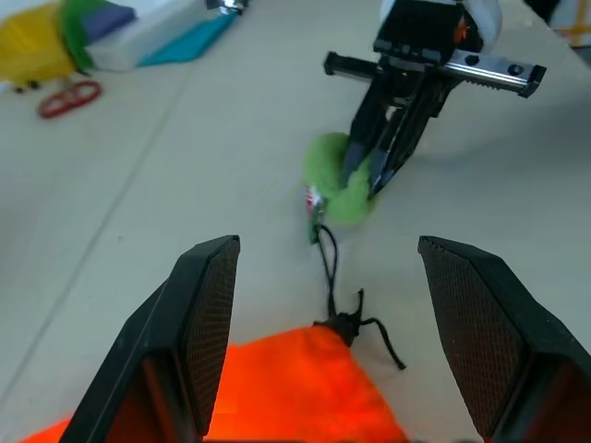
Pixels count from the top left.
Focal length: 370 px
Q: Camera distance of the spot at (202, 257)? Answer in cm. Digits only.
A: 8.0
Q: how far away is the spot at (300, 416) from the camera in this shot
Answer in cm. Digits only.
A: 16.0
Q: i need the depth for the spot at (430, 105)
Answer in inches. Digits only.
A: 8.6
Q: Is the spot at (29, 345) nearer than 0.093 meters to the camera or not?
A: No
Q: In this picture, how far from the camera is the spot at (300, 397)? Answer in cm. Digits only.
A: 16.6
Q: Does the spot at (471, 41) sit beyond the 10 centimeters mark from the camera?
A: Yes
